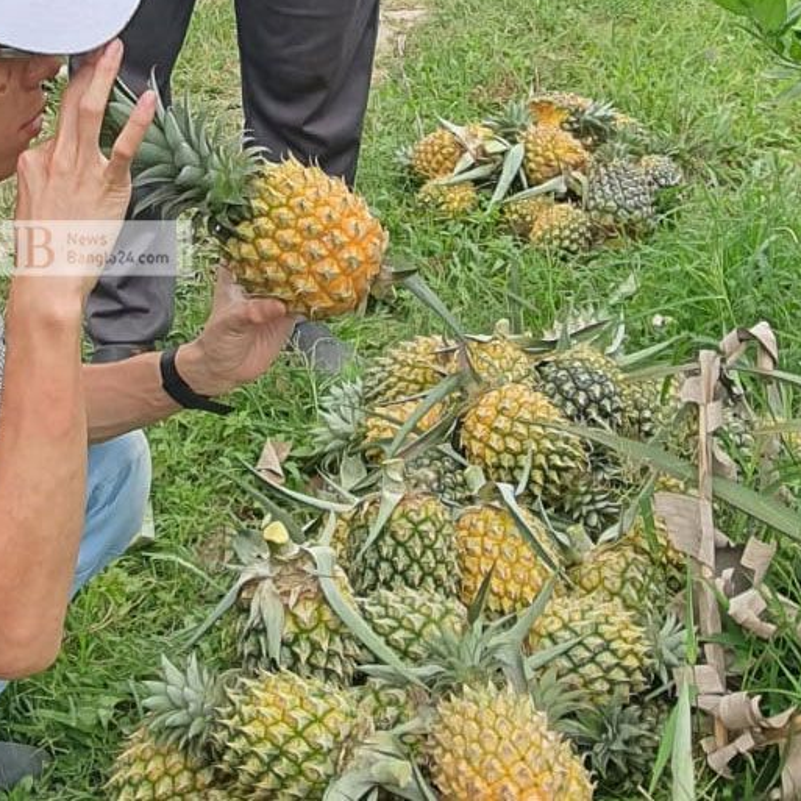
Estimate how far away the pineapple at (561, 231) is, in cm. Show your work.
Edges: (525, 232), (598, 232)
True size ≈ 22.2 cm
Apparent size = 598 - 525 = 73 px
Focal length ≈ 1480 px
Distance = focal length · true size / apparent size = 1480 · 22.2 / 73 = 450.1 cm
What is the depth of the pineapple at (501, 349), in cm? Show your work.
Edges: (469, 360), (534, 360)
True size ≈ 13.8 cm
Apparent size = 534 - 469 = 65 px
Distance = focal length · true size / apparent size = 1480 · 13.8 / 65 = 314.2 cm
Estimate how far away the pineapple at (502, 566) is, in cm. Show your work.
Edges: (499, 505), (499, 614)
True size ≈ 20.5 cm
Apparent size = 614 - 505 = 109 px
Distance = focal length · true size / apparent size = 1480 · 20.5 / 109 = 278.3 cm
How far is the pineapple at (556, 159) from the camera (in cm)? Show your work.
Edges: (524, 154), (590, 154)
True size ≈ 21.6 cm
Apparent size = 590 - 524 = 66 px
Distance = focal length · true size / apparent size = 1480 · 21.6 / 66 = 484.4 cm
